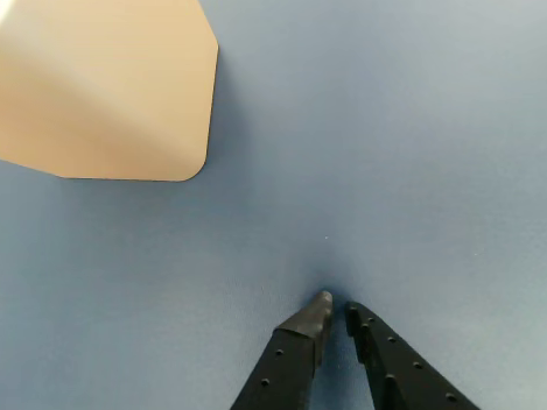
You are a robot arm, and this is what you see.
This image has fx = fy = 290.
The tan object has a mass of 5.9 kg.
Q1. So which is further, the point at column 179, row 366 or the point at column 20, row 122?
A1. The point at column 179, row 366

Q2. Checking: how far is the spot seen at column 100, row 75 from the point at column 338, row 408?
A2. Roughly 179 mm

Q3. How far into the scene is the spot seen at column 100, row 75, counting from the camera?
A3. Roughly 106 mm

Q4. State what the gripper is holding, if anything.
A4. Nothing.

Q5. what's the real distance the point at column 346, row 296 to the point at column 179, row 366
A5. Roughly 100 mm

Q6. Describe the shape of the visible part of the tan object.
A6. It has straight edges that meet at angled corners, one of which is rounded.

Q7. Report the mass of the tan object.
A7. The tan object has a mass of 5.9 kg.

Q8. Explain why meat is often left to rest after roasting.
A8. Resting lets the juices settle back through the meat, so less is lost when it is cut.

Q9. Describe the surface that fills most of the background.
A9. It is a plain, smooth, blue-grey surface.

